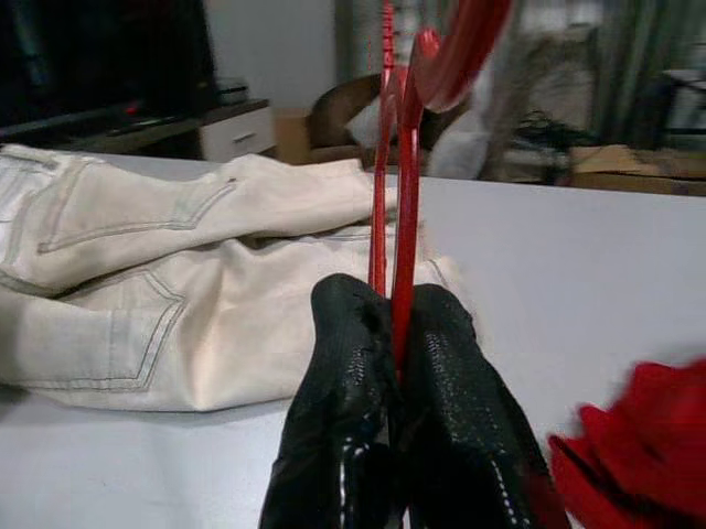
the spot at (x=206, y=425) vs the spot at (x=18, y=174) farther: The spot at (x=18, y=174)
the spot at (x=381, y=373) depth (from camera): 66 millimeters
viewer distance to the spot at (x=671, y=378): 241 millimeters
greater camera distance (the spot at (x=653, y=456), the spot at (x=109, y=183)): The spot at (x=109, y=183)
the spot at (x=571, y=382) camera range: 271 millimeters
